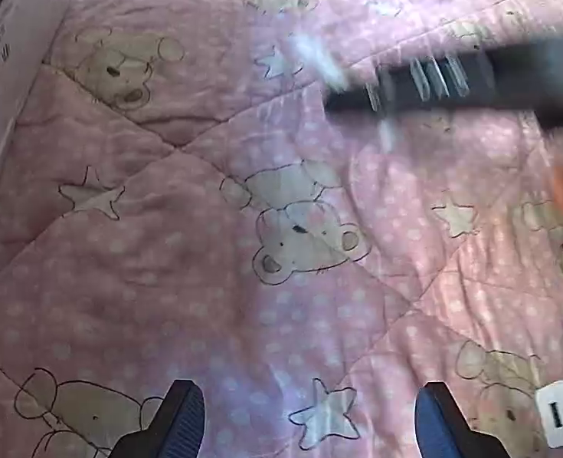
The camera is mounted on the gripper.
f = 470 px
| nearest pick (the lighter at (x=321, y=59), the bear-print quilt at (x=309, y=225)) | bear-print quilt |
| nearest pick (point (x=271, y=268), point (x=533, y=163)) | point (x=271, y=268) |
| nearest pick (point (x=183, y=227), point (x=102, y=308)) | point (x=102, y=308) |
